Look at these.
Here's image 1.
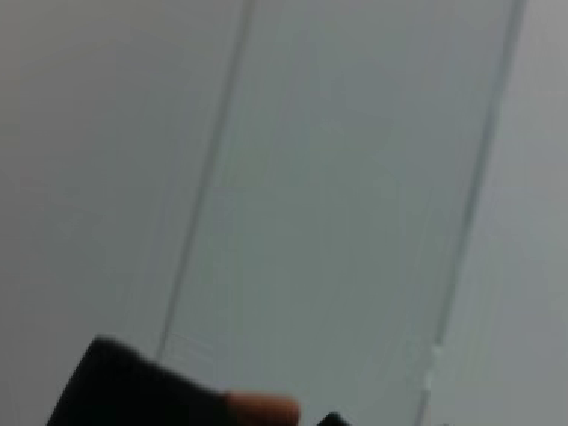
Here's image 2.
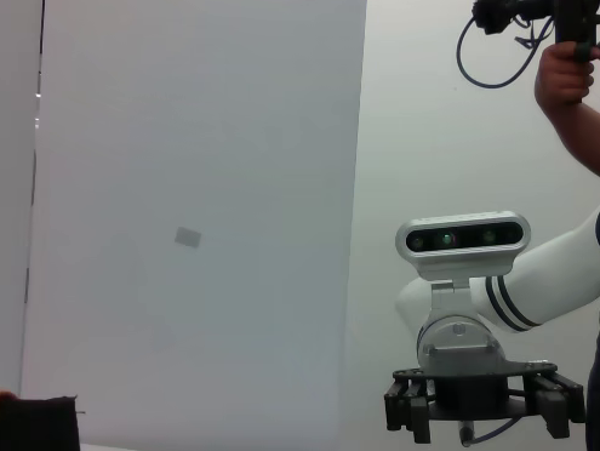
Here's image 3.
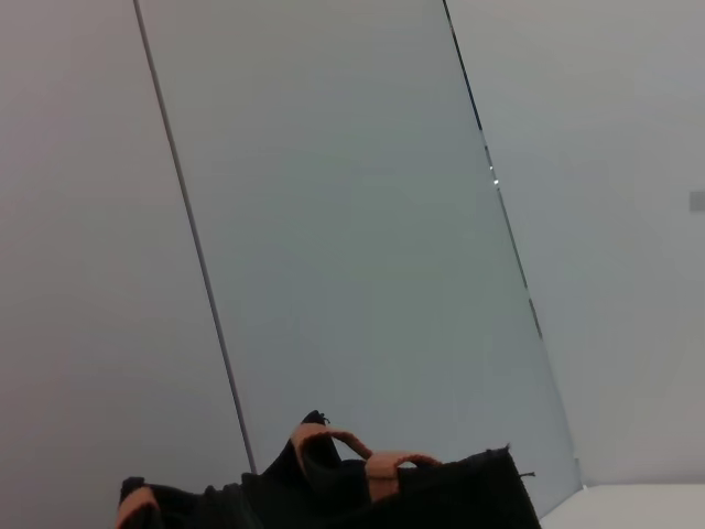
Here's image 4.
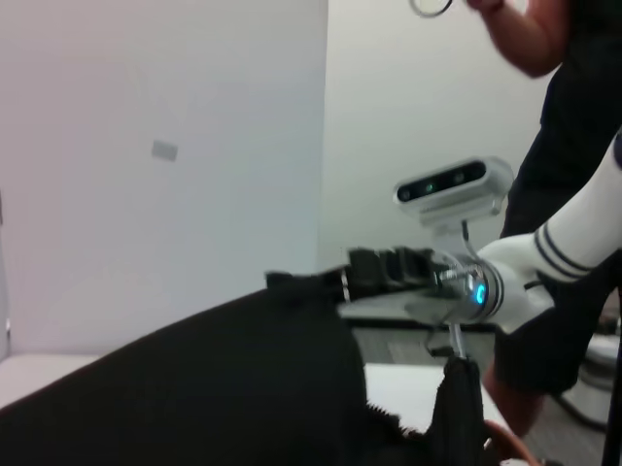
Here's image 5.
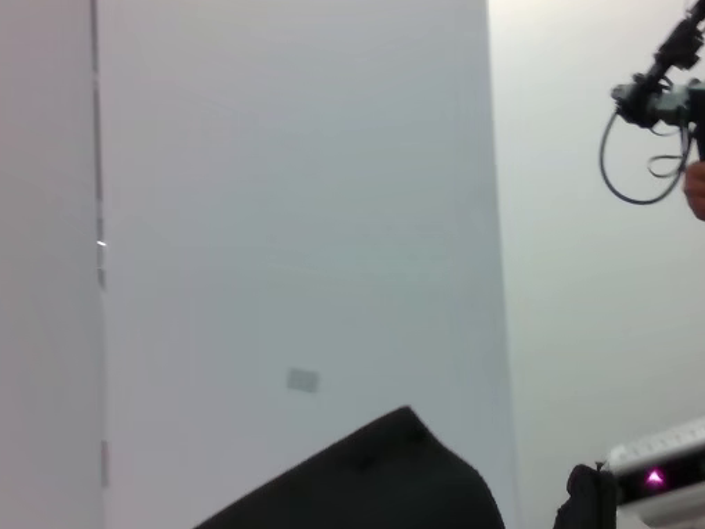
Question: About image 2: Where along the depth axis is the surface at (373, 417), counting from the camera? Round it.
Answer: 2.22m.

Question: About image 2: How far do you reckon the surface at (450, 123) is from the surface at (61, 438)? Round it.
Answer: 1.89m.

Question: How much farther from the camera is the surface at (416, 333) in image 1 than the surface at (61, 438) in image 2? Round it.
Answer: 0.58m.

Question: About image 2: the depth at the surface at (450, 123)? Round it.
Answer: 2.11m.

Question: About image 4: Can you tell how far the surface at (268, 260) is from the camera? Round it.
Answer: 0.79m.

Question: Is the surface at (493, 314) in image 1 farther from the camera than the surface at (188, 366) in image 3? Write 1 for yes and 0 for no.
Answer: 1

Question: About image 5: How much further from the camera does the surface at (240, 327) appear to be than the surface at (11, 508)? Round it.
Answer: 0.15m.

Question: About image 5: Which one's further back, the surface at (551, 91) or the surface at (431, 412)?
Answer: The surface at (551, 91).

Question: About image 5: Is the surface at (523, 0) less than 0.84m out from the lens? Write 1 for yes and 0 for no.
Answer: 0

